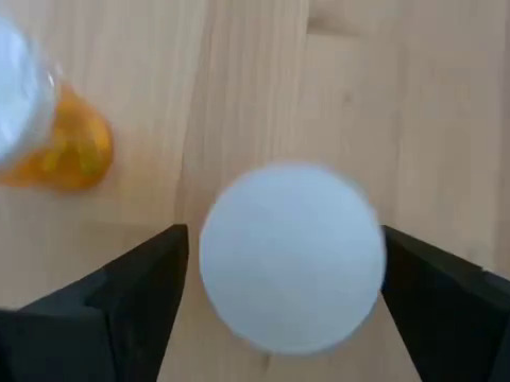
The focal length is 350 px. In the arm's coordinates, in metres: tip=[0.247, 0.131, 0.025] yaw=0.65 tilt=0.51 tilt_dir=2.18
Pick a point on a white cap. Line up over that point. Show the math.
White cap: at (293, 256)
Going straight down, the gripper lands at: (281, 247)
Offset right in the picture ≈ -0.001 m
Offset up in the picture ≈ -0.002 m
Picture right, in the arm's axes = (cos(yaw), sin(yaw)) = (cos(0.65), sin(0.65)) = (0.796, 0.605)
Picture up, in the arm's axes = (-sin(yaw), cos(yaw)) = (-0.605, 0.796)
Move = offset right × picture right + offset up × picture up = -0.001 × (0.796, 0.605) + (-0.002) × (-0.605, 0.796) = (0.000, -0.002) m
Target = tip + move = (0.247, 0.131) + (0.000, -0.002) = (0.247, 0.129) m
Distance to move = √(0.000² + (-0.002)²) = 0.002 m
Already lined up (within 0.02 m)? 0.002 < 0.02, so yes
